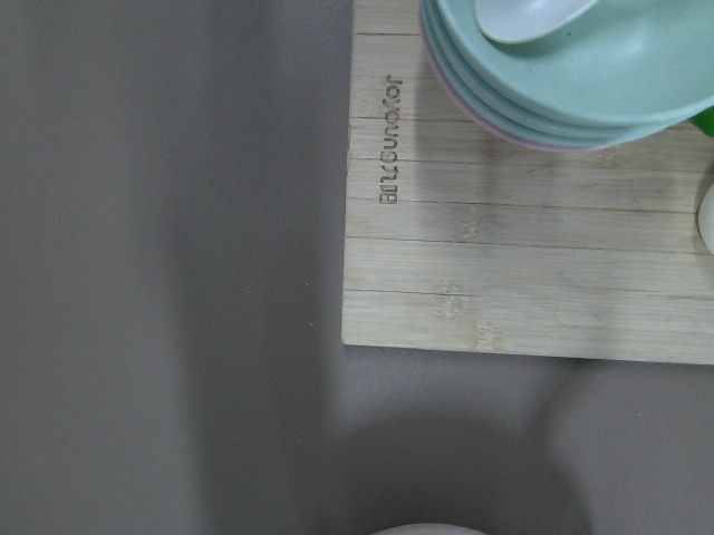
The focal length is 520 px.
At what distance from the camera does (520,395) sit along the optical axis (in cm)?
31.6

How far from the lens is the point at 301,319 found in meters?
0.32

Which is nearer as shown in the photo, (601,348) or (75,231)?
(601,348)

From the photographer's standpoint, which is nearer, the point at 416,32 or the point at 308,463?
the point at 416,32

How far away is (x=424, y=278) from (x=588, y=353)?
0.10 m

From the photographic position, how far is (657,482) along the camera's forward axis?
1.042 feet

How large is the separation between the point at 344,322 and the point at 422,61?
15.3cm

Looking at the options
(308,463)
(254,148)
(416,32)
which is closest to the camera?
(416,32)

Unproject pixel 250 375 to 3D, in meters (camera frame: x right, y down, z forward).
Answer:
(-0.068, 0.069, 0.326)

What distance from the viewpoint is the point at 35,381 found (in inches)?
13.26

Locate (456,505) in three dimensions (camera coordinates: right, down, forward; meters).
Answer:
(0.063, 0.153, 0.328)

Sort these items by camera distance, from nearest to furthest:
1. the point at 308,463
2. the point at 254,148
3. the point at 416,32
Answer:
1. the point at 416,32
2. the point at 254,148
3. the point at 308,463

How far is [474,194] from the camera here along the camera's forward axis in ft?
0.95

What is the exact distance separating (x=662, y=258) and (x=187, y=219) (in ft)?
0.91

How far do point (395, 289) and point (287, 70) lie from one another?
14.3cm

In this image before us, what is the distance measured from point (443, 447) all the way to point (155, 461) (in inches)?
7.38

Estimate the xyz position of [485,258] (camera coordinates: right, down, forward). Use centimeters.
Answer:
(7.2, -0.4, 29.2)

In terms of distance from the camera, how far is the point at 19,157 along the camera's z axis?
31.9cm

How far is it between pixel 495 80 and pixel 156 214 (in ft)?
0.74

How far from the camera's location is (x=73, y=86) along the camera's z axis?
312 millimetres

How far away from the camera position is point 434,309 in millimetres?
298

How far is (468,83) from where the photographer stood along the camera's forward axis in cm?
20.0

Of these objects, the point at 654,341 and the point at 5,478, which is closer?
the point at 654,341
